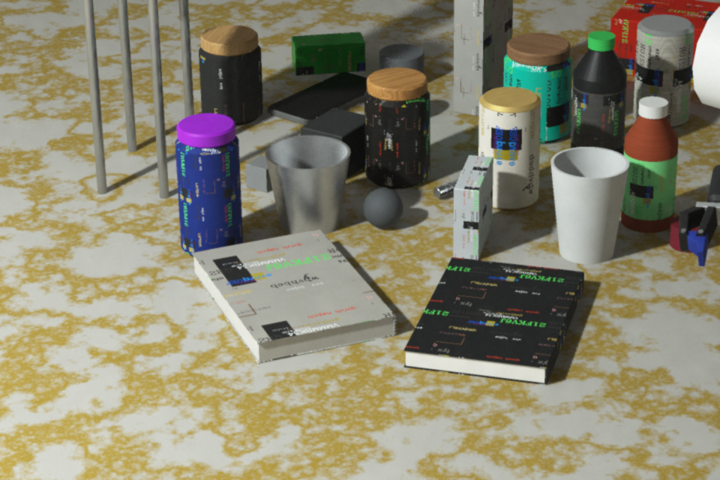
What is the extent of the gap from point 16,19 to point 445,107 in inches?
25.90

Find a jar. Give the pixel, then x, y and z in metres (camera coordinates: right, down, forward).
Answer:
(208,182), at (-0.154, -0.058, 2.101)

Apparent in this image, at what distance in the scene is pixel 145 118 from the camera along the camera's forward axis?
2.49 meters

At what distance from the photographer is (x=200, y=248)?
7.006 feet

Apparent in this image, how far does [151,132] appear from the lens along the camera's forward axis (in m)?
2.45

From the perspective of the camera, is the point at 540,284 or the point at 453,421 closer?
the point at 453,421

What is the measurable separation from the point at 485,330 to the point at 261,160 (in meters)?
0.45

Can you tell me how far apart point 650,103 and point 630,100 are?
369 mm

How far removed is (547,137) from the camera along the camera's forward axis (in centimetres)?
239.5

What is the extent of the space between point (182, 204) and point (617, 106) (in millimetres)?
525

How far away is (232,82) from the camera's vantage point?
95.80 inches

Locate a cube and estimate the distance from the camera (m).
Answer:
(258,175), 2.290 m

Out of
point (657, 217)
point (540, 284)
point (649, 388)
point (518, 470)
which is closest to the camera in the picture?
point (518, 470)

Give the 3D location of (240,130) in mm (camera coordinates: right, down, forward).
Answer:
(-142, -131, 2453)

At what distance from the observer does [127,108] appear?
2374 mm

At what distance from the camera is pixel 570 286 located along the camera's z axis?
204.4 cm

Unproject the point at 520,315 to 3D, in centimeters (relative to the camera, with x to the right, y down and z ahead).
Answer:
(15.4, 7.3, 199.0)

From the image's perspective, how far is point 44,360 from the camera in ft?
6.44

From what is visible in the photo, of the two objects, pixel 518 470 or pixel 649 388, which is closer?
pixel 518 470
